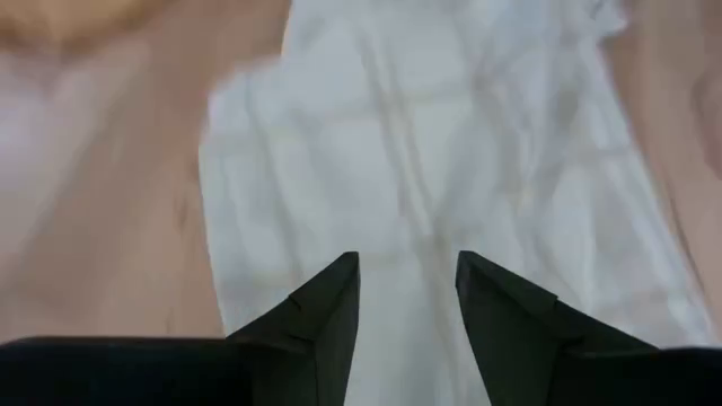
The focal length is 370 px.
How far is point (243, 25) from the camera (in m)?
0.240
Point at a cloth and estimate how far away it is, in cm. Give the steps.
Pixel: (424, 141)
Endpoints: (208, 252), (630, 137)
Apparent size = √((630 - 208)² + (252 - 137)²) = 437 px
Real size ≈ 26.1 cm
Depth = focal length · real size / apparent size = 370 · 26.1 / 437 = 22.1 cm
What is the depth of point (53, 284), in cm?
17.0
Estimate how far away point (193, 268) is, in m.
0.178
